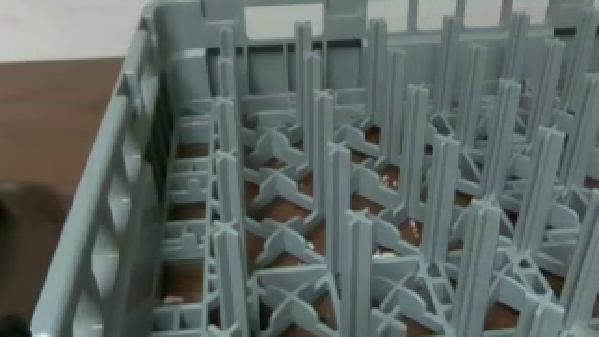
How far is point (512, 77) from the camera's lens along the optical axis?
46.4cm

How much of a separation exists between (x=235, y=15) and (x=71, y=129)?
16.3 centimetres

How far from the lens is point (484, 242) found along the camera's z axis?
24.9 centimetres

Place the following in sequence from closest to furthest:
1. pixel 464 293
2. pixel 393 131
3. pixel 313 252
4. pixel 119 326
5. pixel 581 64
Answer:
pixel 119 326 → pixel 464 293 → pixel 313 252 → pixel 393 131 → pixel 581 64

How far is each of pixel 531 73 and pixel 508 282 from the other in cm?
23.4

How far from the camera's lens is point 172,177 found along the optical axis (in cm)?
39.6

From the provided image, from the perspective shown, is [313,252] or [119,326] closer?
[119,326]

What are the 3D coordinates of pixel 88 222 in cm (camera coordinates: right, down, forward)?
(-7.9, 2.0, 23.1)

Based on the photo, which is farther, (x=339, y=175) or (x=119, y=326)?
(x=339, y=175)

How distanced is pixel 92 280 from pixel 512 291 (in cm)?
19.8

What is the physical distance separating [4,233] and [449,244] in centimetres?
26.7

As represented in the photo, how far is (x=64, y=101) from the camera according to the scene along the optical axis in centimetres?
53.1

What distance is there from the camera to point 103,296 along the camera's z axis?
24.4 centimetres

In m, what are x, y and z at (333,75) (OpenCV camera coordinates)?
(0.028, -0.075, 0.479)

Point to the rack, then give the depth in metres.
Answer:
(475,181), 0.388 metres

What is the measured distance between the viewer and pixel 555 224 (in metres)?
0.35

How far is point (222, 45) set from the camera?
45.9cm

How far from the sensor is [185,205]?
0.39 m
